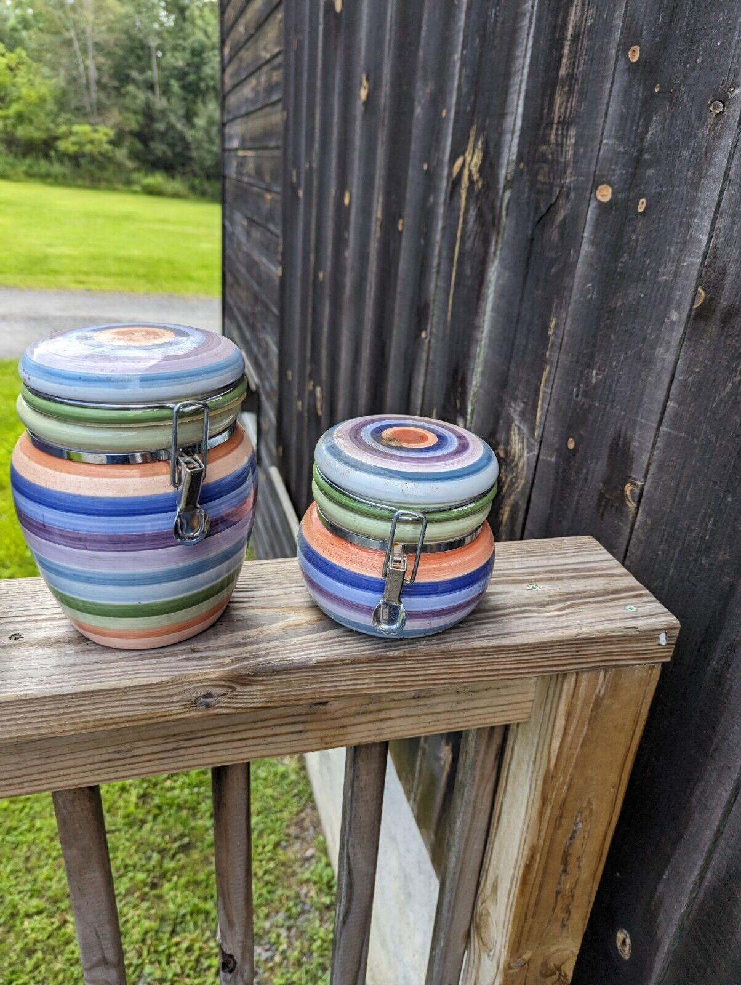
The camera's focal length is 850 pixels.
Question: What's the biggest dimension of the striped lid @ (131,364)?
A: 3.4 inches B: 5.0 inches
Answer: B: 5.0 inches

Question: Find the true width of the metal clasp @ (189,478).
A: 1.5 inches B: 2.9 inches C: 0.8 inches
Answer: C: 0.8 inches

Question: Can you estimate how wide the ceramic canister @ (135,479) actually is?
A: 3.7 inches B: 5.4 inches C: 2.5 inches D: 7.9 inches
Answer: B: 5.4 inches

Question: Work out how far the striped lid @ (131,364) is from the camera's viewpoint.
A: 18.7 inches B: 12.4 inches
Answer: A: 18.7 inches

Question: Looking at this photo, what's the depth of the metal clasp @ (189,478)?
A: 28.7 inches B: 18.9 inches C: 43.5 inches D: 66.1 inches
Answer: B: 18.9 inches

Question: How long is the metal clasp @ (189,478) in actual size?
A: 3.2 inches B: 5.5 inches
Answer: A: 3.2 inches

